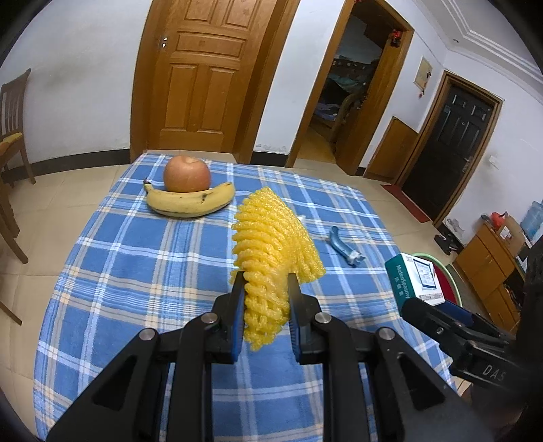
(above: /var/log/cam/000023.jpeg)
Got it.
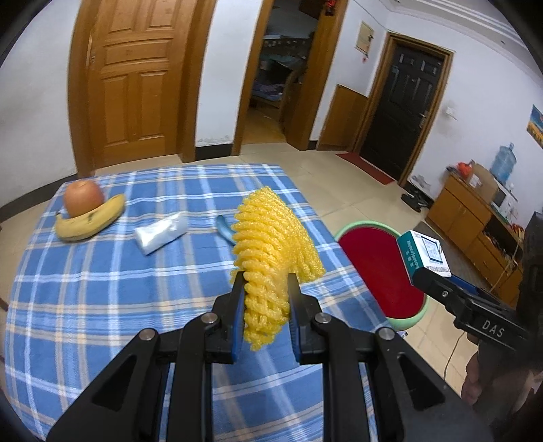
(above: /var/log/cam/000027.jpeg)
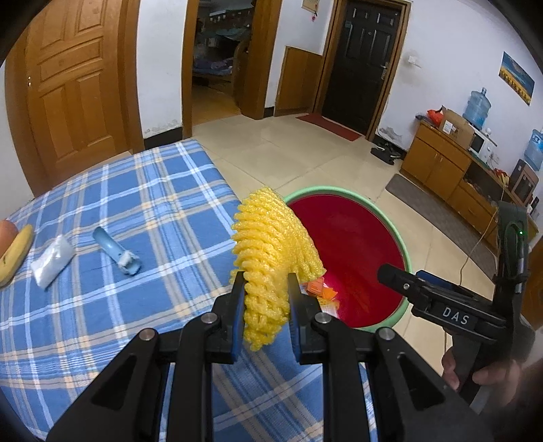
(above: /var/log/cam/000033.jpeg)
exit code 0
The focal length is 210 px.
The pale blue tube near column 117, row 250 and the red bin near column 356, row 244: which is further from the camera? The red bin
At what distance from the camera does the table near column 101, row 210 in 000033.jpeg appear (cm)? 22 centimeters
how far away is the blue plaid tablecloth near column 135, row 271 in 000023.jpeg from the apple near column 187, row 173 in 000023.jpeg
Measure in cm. 15 centimeters
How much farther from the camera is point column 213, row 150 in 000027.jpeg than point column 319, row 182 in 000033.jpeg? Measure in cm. 30 centimeters
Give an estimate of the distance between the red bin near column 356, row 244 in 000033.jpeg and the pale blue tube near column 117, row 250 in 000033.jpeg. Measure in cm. 39 centimeters
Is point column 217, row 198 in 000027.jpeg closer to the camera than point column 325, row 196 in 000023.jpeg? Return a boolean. True
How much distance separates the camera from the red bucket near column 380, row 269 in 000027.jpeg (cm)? 47 centimeters
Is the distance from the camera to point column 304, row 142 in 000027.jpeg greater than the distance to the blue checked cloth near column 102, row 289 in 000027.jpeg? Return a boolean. True
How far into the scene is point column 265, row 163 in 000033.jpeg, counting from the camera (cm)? 144 centimeters
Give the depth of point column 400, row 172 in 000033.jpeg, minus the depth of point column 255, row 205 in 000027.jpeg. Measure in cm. 158 centimeters
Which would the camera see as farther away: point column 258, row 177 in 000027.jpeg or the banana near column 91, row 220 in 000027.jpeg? Point column 258, row 177 in 000027.jpeg
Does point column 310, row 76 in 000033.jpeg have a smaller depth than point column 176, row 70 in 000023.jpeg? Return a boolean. False
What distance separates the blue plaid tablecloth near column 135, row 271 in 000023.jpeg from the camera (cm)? 20 centimeters
